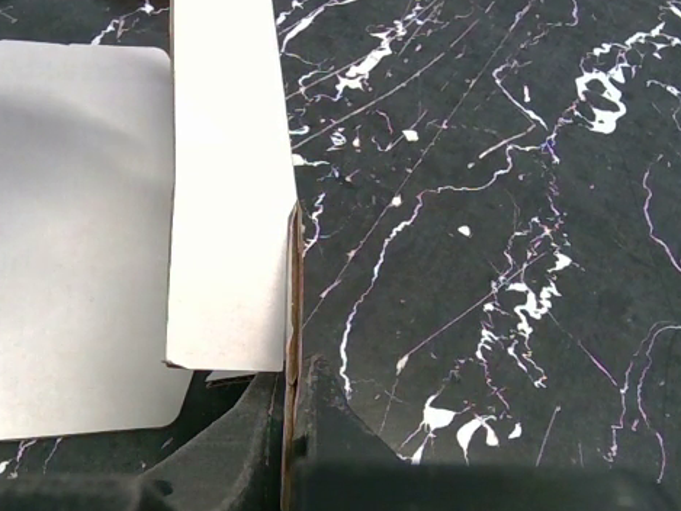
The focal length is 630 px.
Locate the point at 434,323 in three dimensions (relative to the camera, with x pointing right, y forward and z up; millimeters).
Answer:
(30, 204, -22)

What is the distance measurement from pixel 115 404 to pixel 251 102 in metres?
0.093

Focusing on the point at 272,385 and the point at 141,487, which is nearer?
the point at 141,487

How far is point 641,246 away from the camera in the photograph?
0.787 ft

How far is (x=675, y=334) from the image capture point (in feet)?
0.715

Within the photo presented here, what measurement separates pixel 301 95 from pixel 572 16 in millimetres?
158

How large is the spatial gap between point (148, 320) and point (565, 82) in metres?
0.214

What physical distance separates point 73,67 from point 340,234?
0.123 meters

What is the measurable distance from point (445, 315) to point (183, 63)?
115 mm

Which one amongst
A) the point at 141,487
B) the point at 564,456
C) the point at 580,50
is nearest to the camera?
the point at 141,487

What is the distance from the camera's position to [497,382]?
0.640ft

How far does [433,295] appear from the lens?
21.0 cm

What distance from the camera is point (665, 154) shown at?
10.80 inches

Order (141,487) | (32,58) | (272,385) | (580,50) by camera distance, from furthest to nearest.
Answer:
(580,50), (32,58), (272,385), (141,487)

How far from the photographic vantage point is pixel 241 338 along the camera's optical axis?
11.1cm

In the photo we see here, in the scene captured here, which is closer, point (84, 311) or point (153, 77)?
point (84, 311)

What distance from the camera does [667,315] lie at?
0.223 m

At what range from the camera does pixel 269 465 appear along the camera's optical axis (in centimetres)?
8.2

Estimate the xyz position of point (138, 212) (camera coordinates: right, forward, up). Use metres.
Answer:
(-0.067, 0.209, 0.014)

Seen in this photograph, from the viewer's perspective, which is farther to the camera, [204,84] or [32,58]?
[32,58]

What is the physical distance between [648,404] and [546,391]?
3.4 cm

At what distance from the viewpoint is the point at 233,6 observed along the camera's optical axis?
0.149 meters

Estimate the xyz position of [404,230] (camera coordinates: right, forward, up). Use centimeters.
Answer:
(2.2, 22.5, 0.9)
